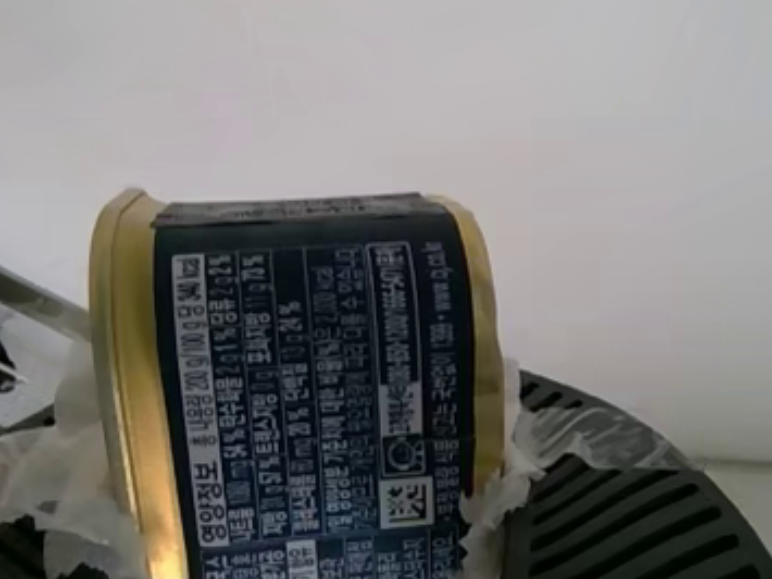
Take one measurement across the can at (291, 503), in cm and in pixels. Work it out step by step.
Physical size ≈ 4.2 cm
Edge pixels: (135, 521), (483, 482)
Size in pixels = √((483 - 135)² + (521 - 482)²) = 350 px
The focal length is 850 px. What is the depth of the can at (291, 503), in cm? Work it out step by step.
Distance from the camera = focal length × physical size / size in pixels = 850 × 4.2 / 350 = 10.2 cm
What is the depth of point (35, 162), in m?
1.244
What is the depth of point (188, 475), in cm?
10.0
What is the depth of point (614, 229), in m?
0.932
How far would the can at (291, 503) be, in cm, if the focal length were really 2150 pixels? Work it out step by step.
Distance from the camera = focal length × physical size / size in pixels = 2150 × 4.2 / 350 = 25.8 cm
